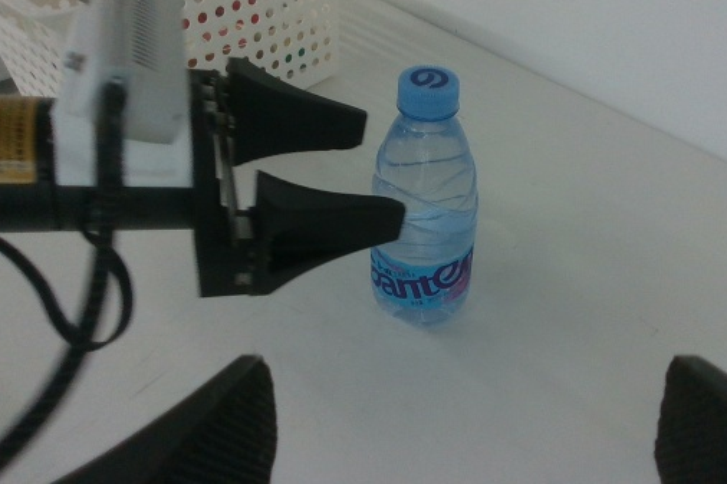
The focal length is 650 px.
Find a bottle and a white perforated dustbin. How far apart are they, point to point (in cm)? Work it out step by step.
Bottle: pixel (425, 203), depth ~ 34.2 cm
White perforated dustbin: pixel (265, 25), depth ~ 54.6 cm
Gap in the image plane ~ 20.7 cm
Depth gap = 54.6 - 34.2 = 20.4 cm
Distance = sqrt(gap in the image plane**2 + depth gap**2) = sqrt(20.7**2 + 20.4**2) = 29.1 cm
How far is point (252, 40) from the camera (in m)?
0.542
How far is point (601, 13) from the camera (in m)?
0.575
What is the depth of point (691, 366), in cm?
10.7
